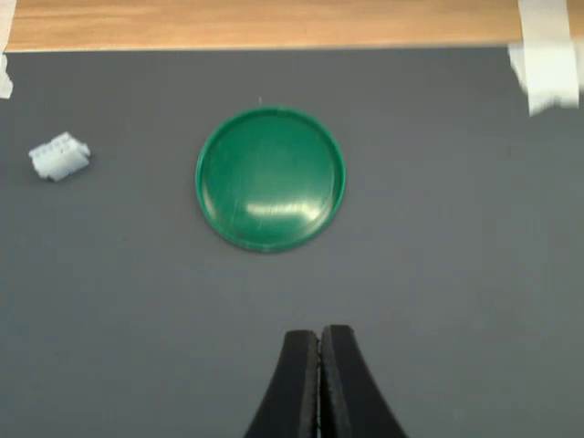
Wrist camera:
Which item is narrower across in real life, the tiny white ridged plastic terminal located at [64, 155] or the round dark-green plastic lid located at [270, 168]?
the tiny white ridged plastic terminal

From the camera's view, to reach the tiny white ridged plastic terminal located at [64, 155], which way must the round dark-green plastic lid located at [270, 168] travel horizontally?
left

